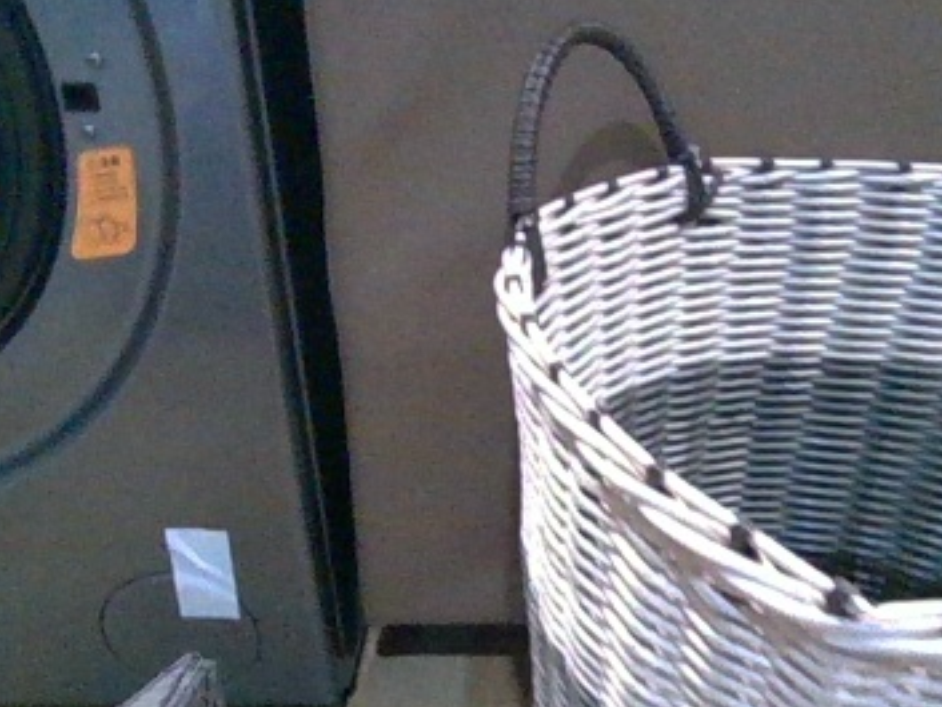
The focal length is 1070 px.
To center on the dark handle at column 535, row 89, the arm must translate left.
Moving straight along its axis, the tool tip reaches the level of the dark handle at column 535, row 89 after 43 centimeters.
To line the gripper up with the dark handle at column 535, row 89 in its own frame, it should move 1 centimeter left and 4 centimeters down.
